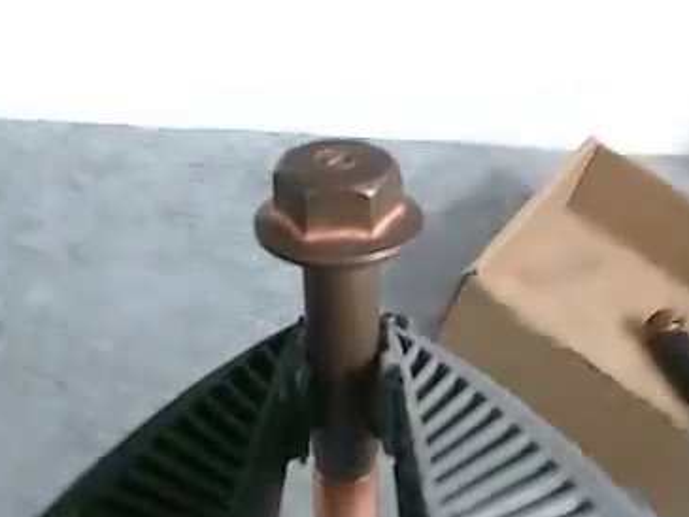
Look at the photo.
- Could you check which is nearer to the camera, pixel x=287, y=351 or pixel x=453, y=487? Return JSON.
- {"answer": "pixel x=453, y=487"}
- Estimate the camera's range to pixel x=333, y=202. Use centimetres. Return JSON.
- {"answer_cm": 10.5}
- How far would I have to move to get from pixel x=340, y=433 to pixel x=333, y=202 in a straight line (centimetres)? Return JSON.
- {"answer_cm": 3.9}
- If you stretched a string from pixel x=295, y=44 straight to pixel x=453, y=487, how long would it be (centimetres)? Return JSON.
- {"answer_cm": 35.8}
- Quick check: how far is pixel x=433, y=365 from pixel x=287, y=351 (centimetres)? Return JSON.
- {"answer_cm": 2.2}
